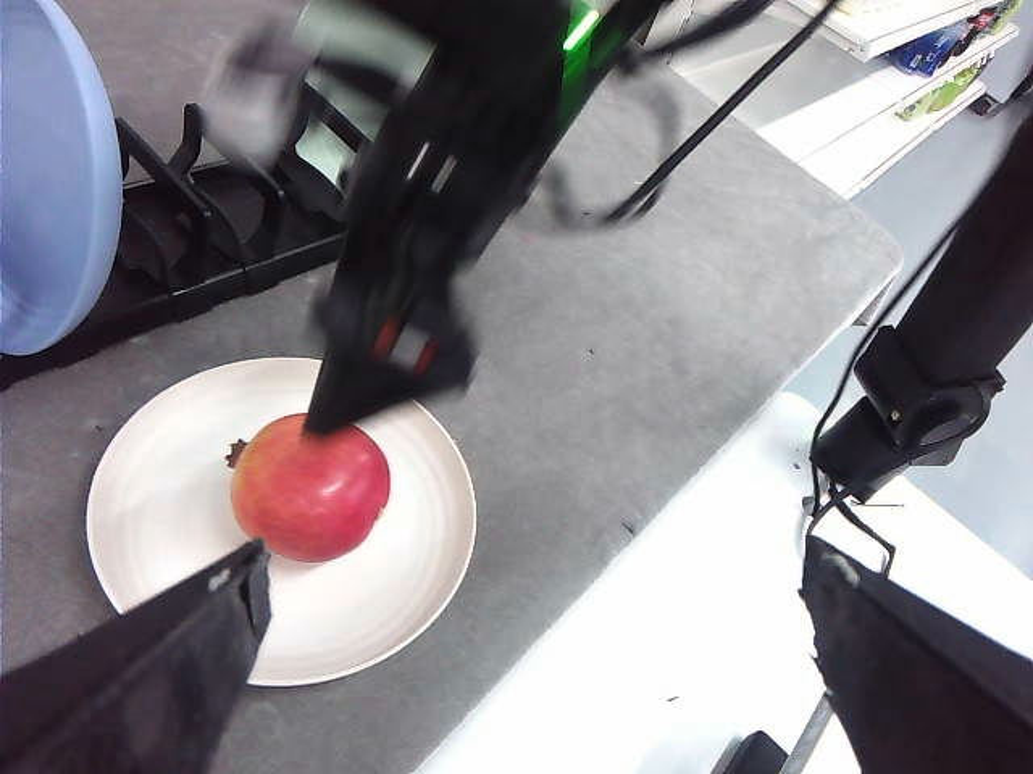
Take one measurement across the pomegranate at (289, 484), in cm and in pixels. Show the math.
True size ≈ 7.7 cm
Edges: (234, 472), (384, 507)
Size in the image = √((384 - 234)² + (507 - 472)²) = 154 px
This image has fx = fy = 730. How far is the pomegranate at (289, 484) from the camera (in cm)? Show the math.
Depth = focal length × true size / size in the image = 730 × 7.7 / 154 = 36.5 cm
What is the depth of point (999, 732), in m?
0.07
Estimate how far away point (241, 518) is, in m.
0.37
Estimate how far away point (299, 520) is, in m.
0.36
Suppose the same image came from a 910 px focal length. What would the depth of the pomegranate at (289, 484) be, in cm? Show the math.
Depth = focal length × true size / size in the image = 910 × 7.7 / 154 = 45.5 cm
